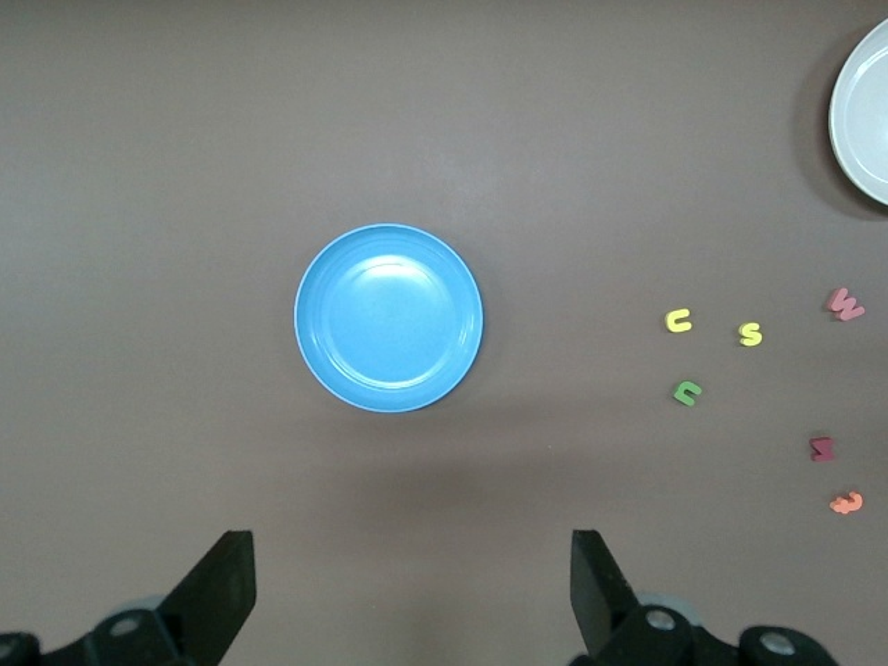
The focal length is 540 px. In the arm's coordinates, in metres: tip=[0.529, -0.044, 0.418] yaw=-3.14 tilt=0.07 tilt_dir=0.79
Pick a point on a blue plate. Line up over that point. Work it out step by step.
Blue plate: pixel (386, 312)
Spot straight below the gripper: (457, 344)
Gap right in the image ≈ -0.077 m
Gap up in the image ≈ 0.034 m
Image right, in the arm's axes = (cos(yaw), sin(yaw)) = (cos(-3.14), sin(-3.14)) = (-1.000, -0.002)
Image up, in the arm's axes = (-sin(yaw), cos(yaw)) = (0.002, -1.000)
Move = gap right × image right + gap up × image up = -0.077 × (-1.000, -0.002) + 0.034 × (0.002, -1.000) = (0.077, -0.034) m
Target = tip + move = (0.529, -0.044) + (0.077, -0.034) = (0.606, -0.078) m
Distance to move = √(0.077² + (-0.034)²) = 0.084 m
Already lined up (within 0.02 m)? 0.084 ≥ 0.02, so no
